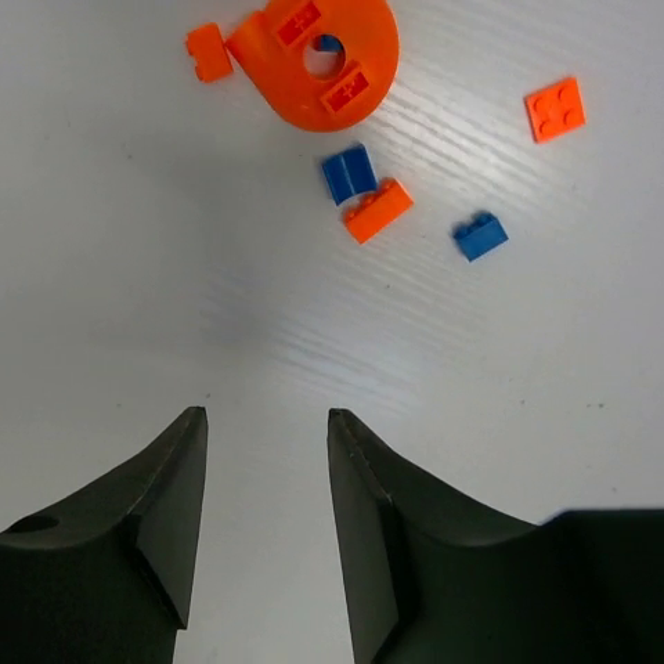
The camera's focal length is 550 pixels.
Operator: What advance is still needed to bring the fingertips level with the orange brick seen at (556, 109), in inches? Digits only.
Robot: 4
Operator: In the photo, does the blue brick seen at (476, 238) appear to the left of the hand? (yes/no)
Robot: No.
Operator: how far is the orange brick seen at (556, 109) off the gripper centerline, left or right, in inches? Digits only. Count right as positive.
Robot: 4
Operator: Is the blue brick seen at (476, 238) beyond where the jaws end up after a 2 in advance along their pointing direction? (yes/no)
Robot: Yes.
